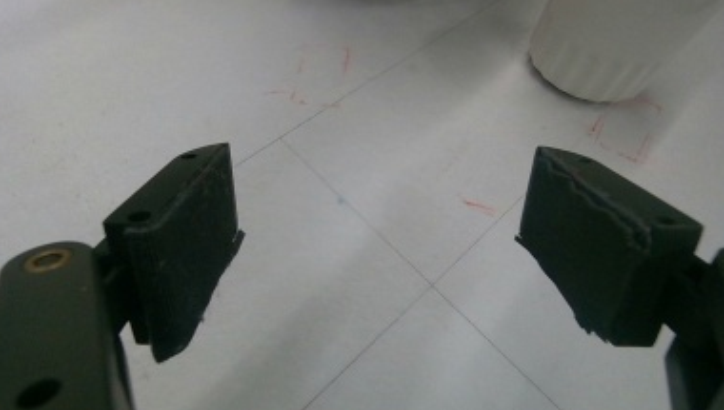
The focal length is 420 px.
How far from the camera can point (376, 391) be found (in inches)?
5.35

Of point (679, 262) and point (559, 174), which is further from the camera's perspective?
point (559, 174)

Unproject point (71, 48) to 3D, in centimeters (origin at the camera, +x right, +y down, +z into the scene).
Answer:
(-14.8, -8.0, 20.7)

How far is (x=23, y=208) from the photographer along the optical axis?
0.159 metres

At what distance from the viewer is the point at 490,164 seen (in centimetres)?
18.8

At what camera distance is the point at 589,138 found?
0.199 m

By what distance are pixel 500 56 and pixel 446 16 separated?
0.040m

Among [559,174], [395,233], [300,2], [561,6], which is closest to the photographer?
[559,174]

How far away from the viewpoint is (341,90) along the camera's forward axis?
0.671 ft

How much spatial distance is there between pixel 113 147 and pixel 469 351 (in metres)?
0.168

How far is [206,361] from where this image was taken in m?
0.137

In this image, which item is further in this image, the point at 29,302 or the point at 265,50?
the point at 265,50

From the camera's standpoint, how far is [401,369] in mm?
140

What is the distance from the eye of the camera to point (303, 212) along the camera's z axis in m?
0.169

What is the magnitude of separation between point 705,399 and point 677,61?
23.3 cm

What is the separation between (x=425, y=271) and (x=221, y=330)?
0.254 feet

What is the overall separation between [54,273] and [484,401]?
0.127m

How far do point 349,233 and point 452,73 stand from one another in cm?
10.7

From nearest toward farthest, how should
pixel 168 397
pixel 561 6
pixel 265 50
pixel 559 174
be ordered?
pixel 559 174 < pixel 168 397 < pixel 561 6 < pixel 265 50

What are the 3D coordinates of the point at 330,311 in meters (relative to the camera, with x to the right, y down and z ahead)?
(-0.011, 0.039, 0.149)

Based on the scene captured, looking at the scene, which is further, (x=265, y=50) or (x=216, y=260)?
(x=265, y=50)

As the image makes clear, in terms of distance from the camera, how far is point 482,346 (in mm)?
146

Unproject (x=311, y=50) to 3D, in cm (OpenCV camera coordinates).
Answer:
(-2.7, -8.1, 21.7)
